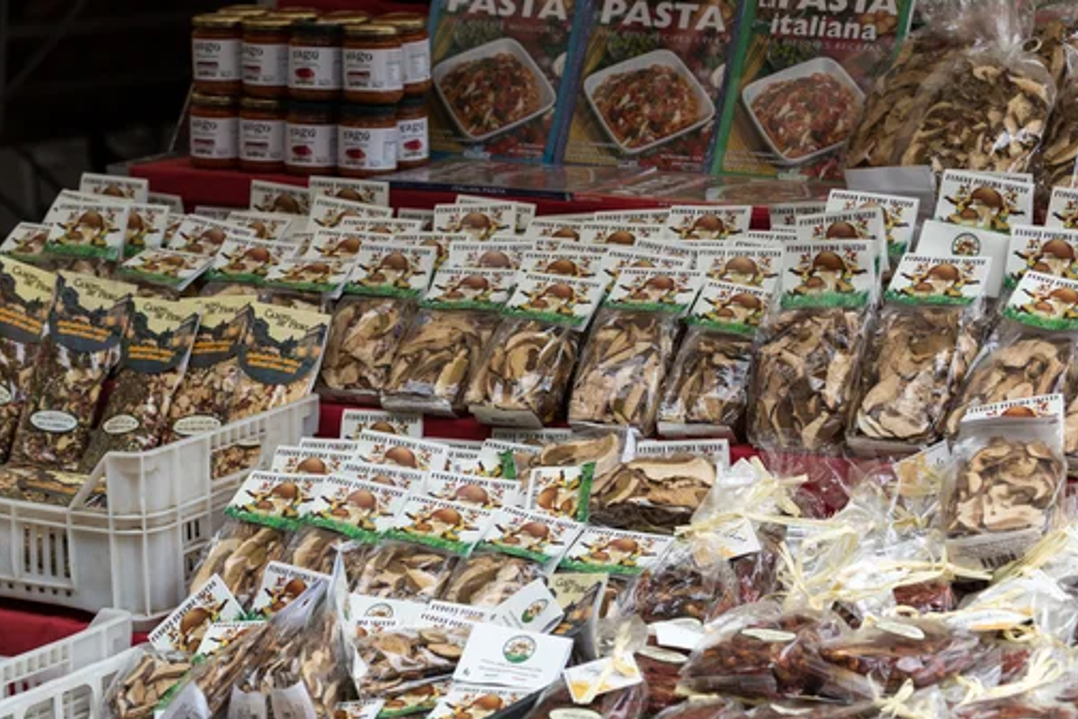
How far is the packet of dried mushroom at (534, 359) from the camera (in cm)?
326.4
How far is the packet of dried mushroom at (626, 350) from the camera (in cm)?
322.9
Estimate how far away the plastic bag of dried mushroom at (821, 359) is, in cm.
311.9
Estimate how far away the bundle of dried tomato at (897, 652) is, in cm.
219.9
